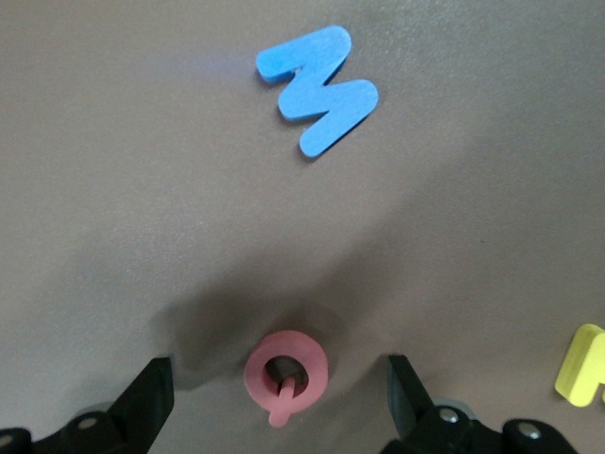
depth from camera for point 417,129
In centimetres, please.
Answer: ~13.0 centimetres
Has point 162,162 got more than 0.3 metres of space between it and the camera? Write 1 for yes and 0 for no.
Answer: 0
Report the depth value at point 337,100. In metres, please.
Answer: ~0.121 metres
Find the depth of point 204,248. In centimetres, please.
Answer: ~14.0 centimetres
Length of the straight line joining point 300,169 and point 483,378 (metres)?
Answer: ~0.112 metres
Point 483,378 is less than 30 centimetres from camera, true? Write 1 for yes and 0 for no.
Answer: 1
